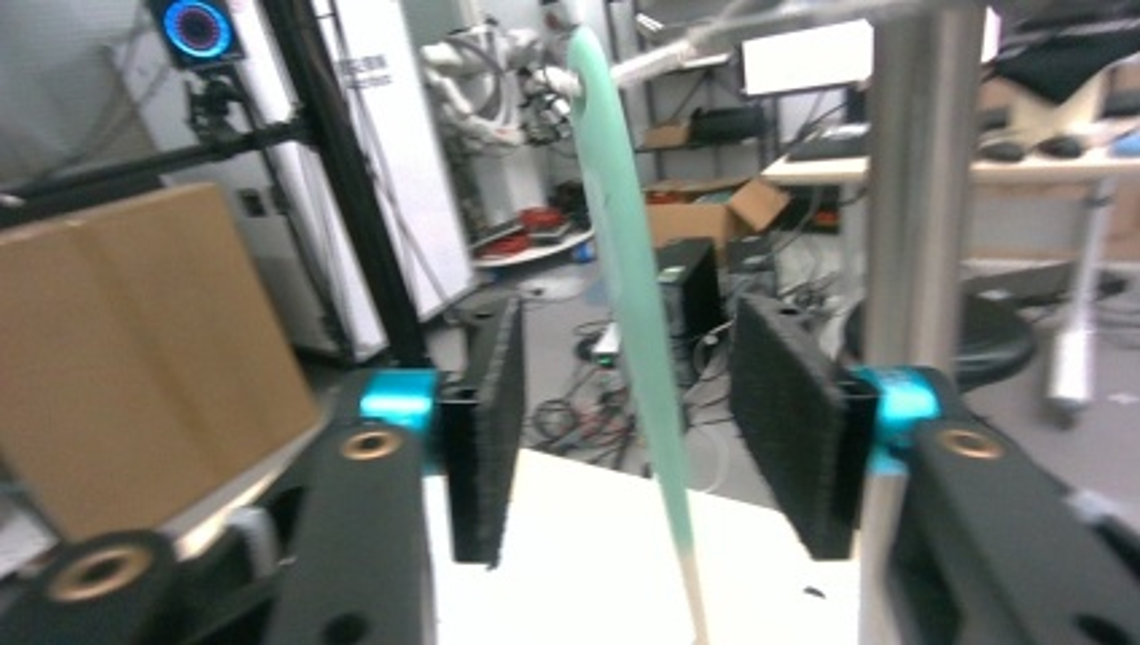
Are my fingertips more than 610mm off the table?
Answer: no
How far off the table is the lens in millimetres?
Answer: 383
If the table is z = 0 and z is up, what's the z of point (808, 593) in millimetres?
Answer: 0
